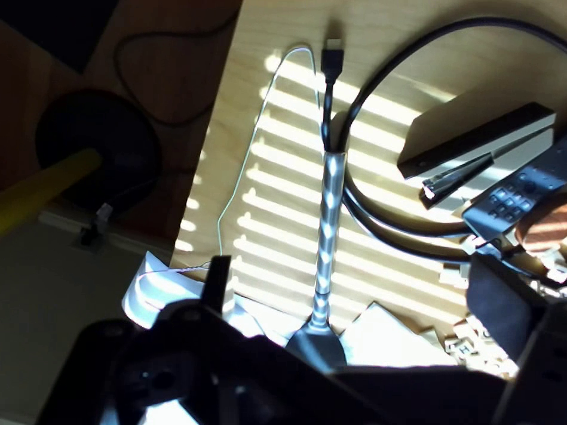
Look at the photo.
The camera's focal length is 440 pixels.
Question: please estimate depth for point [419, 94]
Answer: 43.1 centimeters.

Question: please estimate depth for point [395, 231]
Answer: 49.0 centimeters.

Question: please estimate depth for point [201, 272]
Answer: 51.8 centimeters.

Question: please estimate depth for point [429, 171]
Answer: 42.3 centimeters.

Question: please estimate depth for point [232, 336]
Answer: 10.1 centimeters.

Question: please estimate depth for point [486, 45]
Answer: 41.1 centimeters.

